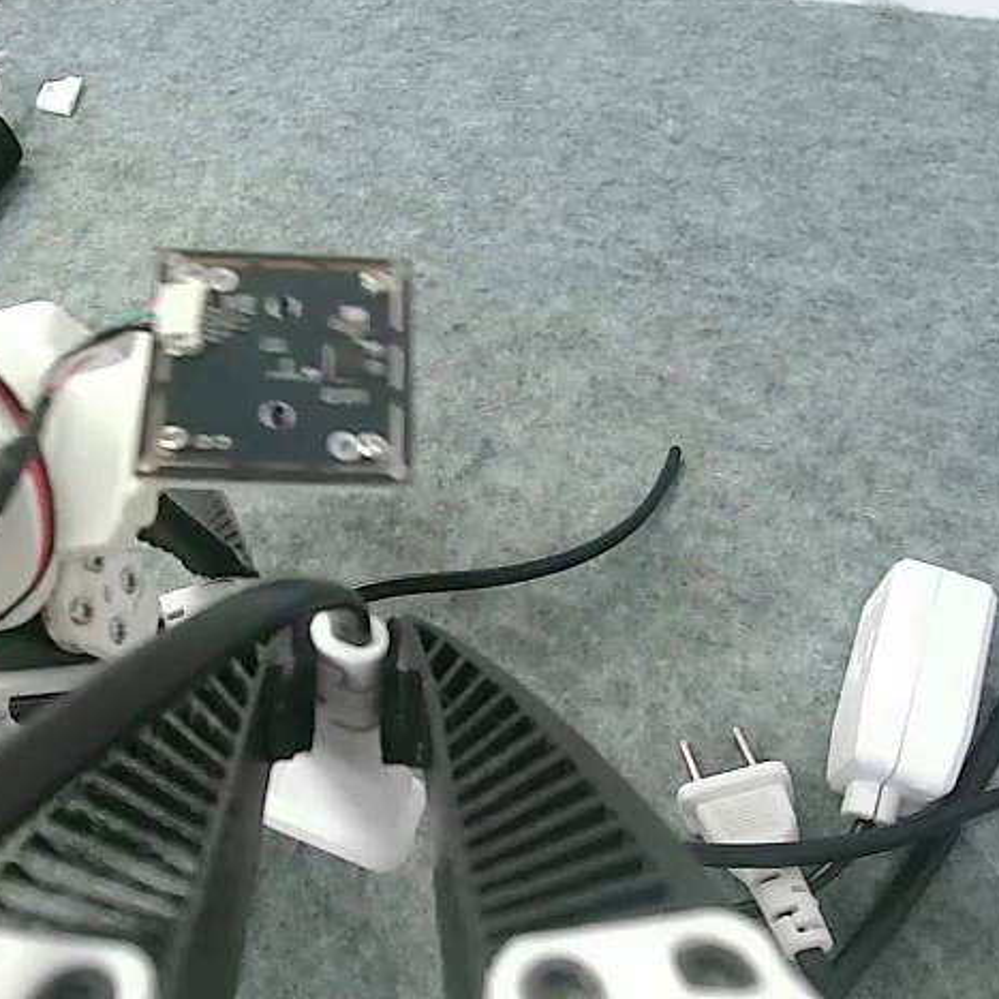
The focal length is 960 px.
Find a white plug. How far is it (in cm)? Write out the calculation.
Position in the image: (916, 668)
Endpoints: (878, 823), (943, 570)
Apparent size = √((943 − 878)² + (823 − 570)²) = 261 px
True size ≈ 5.5 cm
Distance from the camera = focal length × true size / apparent size = 960 × 5.5 / 261 = 20.2 cm
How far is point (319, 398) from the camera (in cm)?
14.6
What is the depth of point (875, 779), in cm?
19.6
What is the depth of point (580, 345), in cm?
30.8
